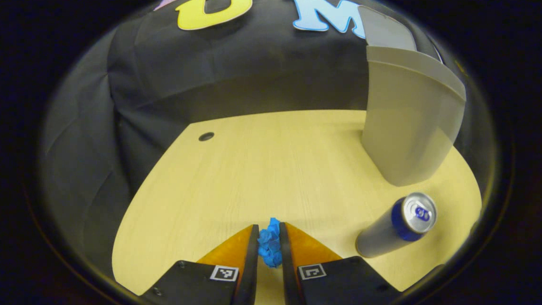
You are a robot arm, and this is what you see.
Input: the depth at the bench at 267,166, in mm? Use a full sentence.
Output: The camera is separated from the bench at 267,166 by 306 millimeters.
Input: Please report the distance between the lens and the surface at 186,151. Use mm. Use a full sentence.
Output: Seen from the camera, the surface at 186,151 lies at a depth of 385 millimeters.
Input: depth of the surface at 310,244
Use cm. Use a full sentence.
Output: The surface at 310,244 is at a depth of 9.1 centimeters.
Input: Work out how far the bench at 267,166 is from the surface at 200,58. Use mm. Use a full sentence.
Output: The actual distance between the bench at 267,166 and the surface at 200,58 is close to 498 millimeters.
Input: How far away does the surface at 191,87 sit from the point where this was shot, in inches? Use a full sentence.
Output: From where the picture was taken, the surface at 191,87 is about 18.6 inches away.
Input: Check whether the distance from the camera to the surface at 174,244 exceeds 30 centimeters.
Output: no
